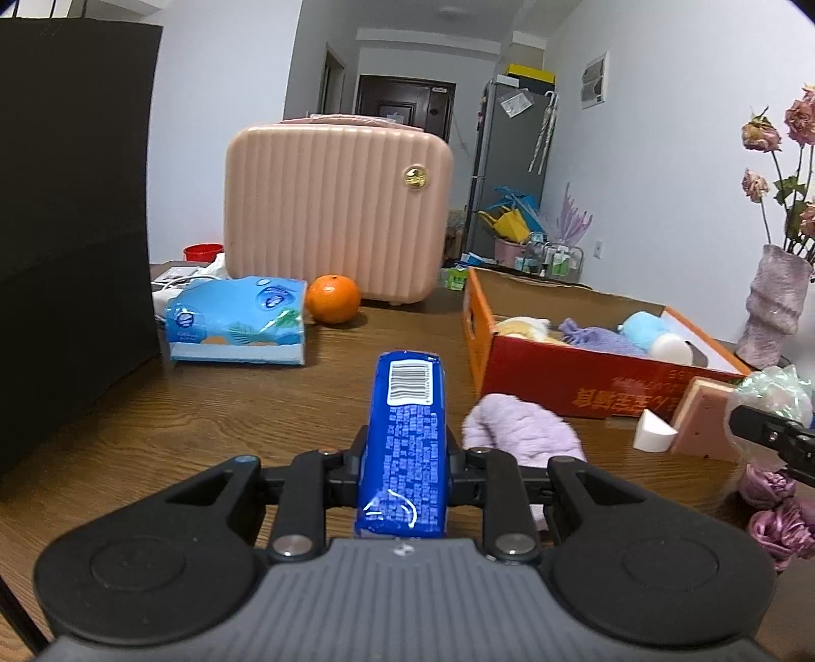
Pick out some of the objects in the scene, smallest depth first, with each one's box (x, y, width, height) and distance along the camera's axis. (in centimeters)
- blue tissue pack: [355, 351, 93, 187], 9.8 cm
- light purple cloth: [463, 394, 122, 136], 21.8 cm
- brown box: [670, 377, 71, 86], 26.1 cm
- red cardboard box: [463, 268, 287, 152], 30.5 cm
- blue tissue pack: [165, 277, 141, 88], 32.3 cm
- light purple cloth: [559, 318, 87, 39], 41.2 cm
- orange fruit: [305, 274, 56, 50], 42.6 cm
- pink suitcase: [224, 116, 229, 188], 44.9 cm

